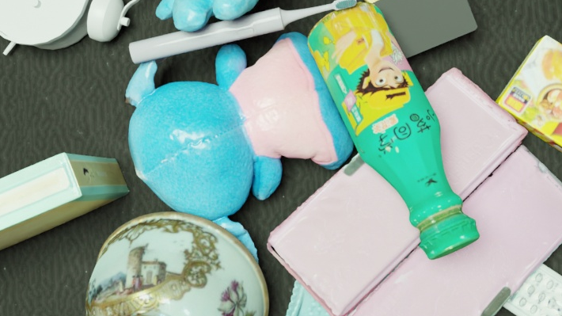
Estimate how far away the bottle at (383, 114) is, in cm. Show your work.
Edge pixels: (336, 11), (456, 251)
Real span ≈ 21.4 cm
Span in the image = √((456 − 336)² + (251 − 11)²) = 268 px
Focal length ≈ 730 px
Distance from the camera = focal length × real span / span in the image = 730 × 21.4 / 268 = 58.3 cm
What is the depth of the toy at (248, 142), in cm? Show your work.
Edge pixels: (129, 145), (353, 145)
Real span ≈ 19.7 cm
Span in the image = 353 − 129 = 224 px
Distance from the camera = focal length × real span / span in the image = 730 × 19.7 / 224 = 64.2 cm
